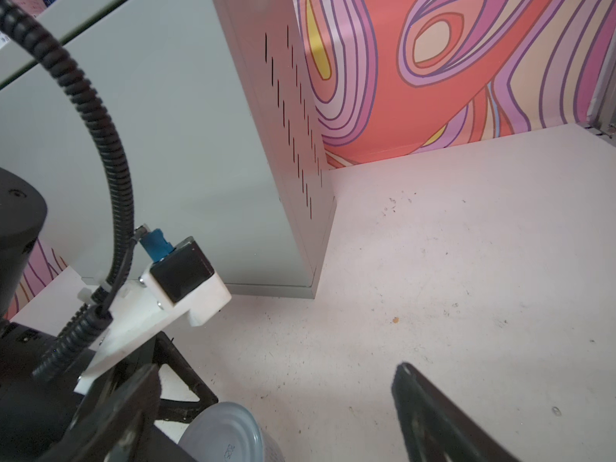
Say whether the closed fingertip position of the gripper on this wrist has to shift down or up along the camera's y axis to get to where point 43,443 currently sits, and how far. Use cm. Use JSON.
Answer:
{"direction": "down", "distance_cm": 4.9}

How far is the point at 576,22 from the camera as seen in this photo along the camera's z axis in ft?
1.52

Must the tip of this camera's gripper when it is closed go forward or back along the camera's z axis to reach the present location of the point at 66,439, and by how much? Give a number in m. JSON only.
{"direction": "back", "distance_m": 0.038}

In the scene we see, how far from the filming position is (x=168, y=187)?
0.29 metres

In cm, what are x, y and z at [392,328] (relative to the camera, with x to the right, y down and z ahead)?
(9.0, 10.0, 29.9)

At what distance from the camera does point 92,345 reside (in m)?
0.14

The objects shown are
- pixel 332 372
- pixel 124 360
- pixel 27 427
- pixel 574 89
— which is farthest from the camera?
pixel 574 89

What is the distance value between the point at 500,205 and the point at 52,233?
29.26 inches

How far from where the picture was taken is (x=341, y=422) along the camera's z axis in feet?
0.79

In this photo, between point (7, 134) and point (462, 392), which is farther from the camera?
point (7, 134)

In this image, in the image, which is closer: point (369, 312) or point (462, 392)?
point (462, 392)

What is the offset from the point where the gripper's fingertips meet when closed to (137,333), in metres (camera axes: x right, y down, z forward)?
(-0.087, 0.006, 0.047)

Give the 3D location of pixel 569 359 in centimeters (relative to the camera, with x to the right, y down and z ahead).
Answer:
(21.5, 10.0, 24.7)

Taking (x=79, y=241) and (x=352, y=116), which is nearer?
(x=79, y=241)

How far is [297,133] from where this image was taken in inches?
12.60

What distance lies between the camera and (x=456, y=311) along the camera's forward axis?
29.8 centimetres

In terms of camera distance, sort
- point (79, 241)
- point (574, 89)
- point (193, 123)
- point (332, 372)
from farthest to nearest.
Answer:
point (574, 89)
point (79, 241)
point (332, 372)
point (193, 123)

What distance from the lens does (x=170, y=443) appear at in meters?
0.12

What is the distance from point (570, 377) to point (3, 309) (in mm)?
385

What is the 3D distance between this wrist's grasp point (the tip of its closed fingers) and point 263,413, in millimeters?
209

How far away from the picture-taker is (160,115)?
0.23 meters

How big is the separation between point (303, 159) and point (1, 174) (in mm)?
278

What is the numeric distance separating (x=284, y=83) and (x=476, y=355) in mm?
322

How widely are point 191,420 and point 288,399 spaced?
94 mm

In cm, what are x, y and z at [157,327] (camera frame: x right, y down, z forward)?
(-9.0, 5.3, 14.4)

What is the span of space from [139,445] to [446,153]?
60.4cm

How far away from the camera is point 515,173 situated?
449mm
